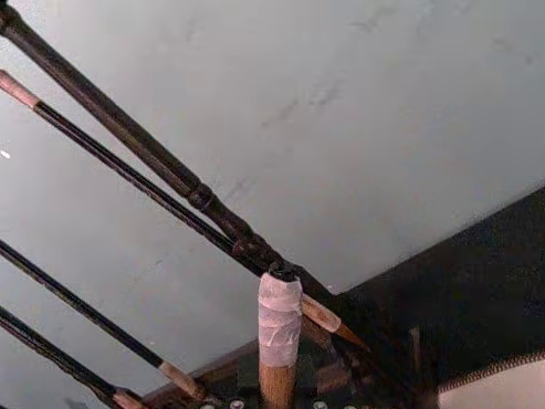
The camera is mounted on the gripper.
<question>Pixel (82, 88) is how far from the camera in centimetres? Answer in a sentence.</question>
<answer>The depth is 20.4 centimetres.</answer>
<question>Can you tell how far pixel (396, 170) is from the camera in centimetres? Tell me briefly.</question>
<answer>About 37.2 centimetres from the camera.</answer>
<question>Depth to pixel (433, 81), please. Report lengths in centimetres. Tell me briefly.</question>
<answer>Close to 32.5 centimetres.</answer>
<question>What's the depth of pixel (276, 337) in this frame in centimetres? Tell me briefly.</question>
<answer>Somewhere near 13.1 centimetres.</answer>
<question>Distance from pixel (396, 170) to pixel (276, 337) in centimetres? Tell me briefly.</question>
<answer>Somewhere around 27.0 centimetres.</answer>
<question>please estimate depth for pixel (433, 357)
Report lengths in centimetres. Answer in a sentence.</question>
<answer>The camera is 29.9 centimetres from pixel (433, 357).</answer>
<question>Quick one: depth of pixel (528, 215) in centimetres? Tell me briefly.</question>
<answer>Looks like 33.4 centimetres.</answer>
